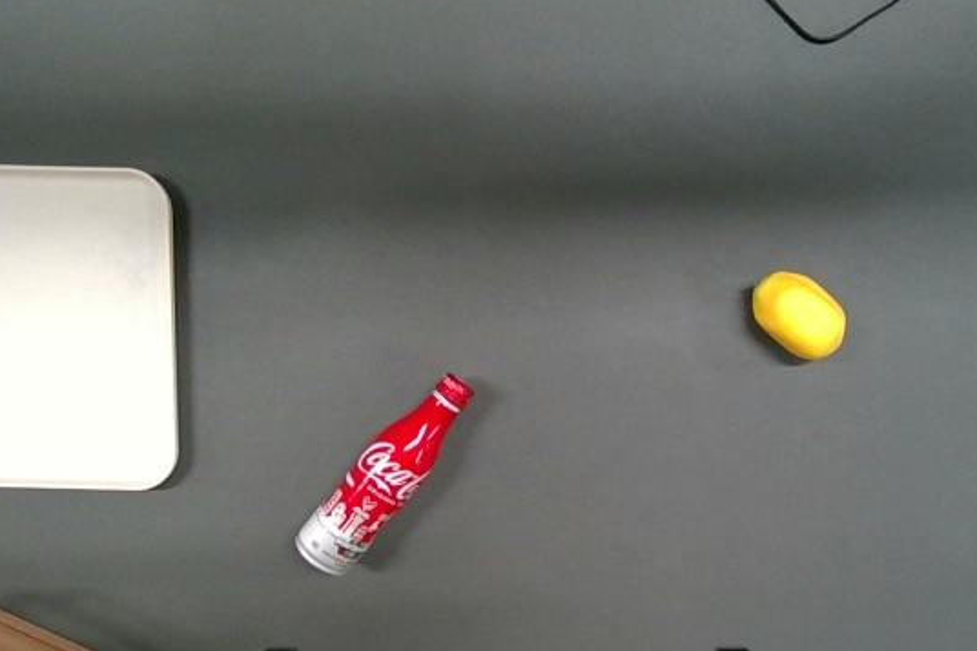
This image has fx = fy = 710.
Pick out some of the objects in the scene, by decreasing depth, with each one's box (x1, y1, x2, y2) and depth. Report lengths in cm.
red coca-cola bottle: [295, 374, 474, 574], 56.6 cm
yellow lemon: [753, 272, 846, 359], 56.1 cm

